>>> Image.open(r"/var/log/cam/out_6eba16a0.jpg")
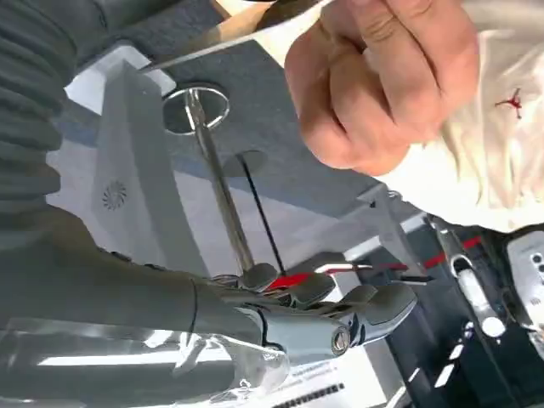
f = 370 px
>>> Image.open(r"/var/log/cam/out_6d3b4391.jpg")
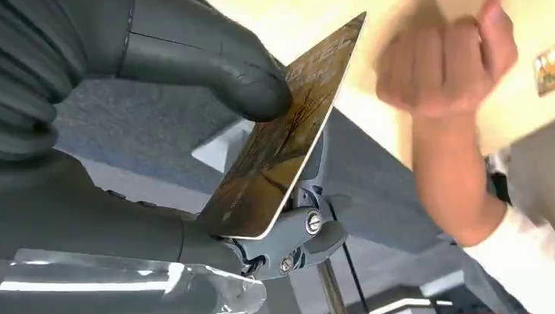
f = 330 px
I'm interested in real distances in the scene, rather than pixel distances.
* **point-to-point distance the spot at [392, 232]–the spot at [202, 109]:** 2.37 meters.
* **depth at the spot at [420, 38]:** 0.26 meters.
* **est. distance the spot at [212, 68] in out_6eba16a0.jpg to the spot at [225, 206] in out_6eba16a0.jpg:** 0.61 meters.
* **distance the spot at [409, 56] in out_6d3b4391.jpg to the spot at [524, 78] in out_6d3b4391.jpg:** 0.20 meters.
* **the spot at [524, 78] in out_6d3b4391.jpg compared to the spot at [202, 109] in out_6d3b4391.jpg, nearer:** The spot at [524, 78] in out_6d3b4391.jpg.
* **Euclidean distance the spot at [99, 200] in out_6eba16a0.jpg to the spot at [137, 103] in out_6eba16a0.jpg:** 0.38 meters.
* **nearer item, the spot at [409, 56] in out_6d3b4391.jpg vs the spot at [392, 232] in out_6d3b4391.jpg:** The spot at [409, 56] in out_6d3b4391.jpg.
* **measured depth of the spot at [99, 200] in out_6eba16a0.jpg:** 1.21 meters.
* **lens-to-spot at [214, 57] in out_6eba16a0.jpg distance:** 1.58 meters.
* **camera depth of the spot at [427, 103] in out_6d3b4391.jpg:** 0.27 meters.
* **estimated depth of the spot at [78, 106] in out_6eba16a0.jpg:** 1.53 meters.
